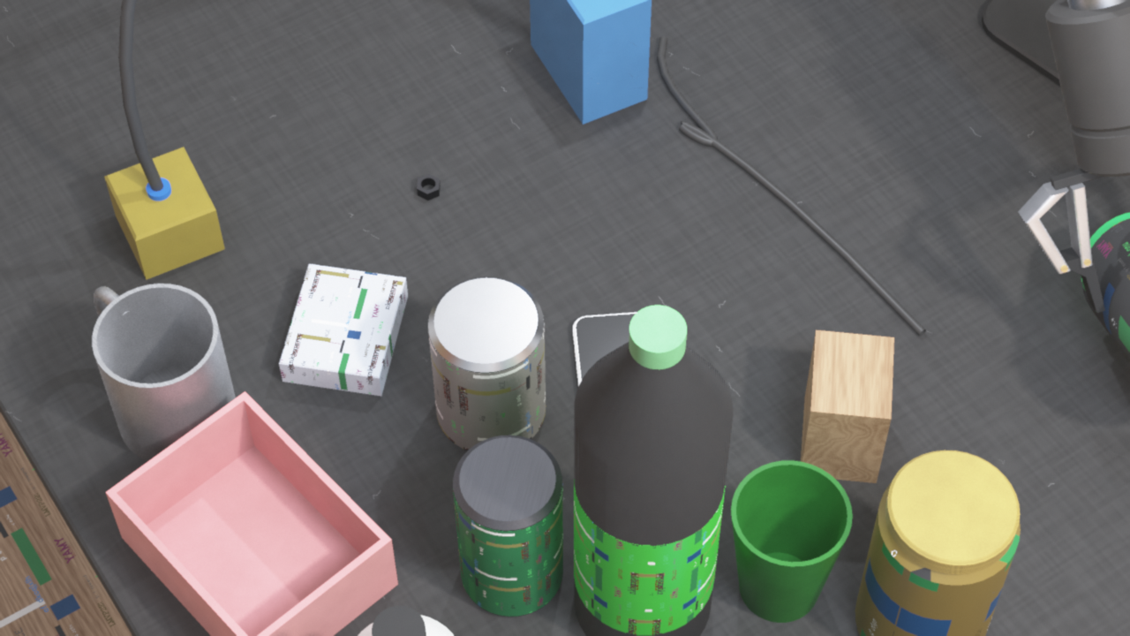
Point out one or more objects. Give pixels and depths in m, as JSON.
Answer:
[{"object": "mug", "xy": [157, 352], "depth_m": 1.463}, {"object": "bin", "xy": [252, 531], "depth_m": 1.409}]

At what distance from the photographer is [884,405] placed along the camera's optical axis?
137.0 centimetres

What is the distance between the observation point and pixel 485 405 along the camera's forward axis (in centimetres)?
138.8

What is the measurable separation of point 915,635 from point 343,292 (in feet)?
1.51

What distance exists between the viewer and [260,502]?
4.664 ft

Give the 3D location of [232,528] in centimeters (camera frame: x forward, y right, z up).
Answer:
(141.0, -21.7, -13.8)

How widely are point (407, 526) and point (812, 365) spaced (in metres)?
0.28

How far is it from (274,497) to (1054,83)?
0.67 metres

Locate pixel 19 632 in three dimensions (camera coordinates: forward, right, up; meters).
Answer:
(2.186, -0.553, -0.318)

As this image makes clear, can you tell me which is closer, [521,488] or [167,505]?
[521,488]

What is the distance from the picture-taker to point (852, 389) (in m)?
1.38

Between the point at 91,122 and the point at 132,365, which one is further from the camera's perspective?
the point at 91,122

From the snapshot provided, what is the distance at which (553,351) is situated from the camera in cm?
149.2

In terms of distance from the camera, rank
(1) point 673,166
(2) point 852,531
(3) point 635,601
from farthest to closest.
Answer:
(1) point 673,166 > (2) point 852,531 > (3) point 635,601

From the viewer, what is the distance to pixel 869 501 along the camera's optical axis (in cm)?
142.4

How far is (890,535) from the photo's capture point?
125.6 centimetres

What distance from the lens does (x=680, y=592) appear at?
128.8 cm

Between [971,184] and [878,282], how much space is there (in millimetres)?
119
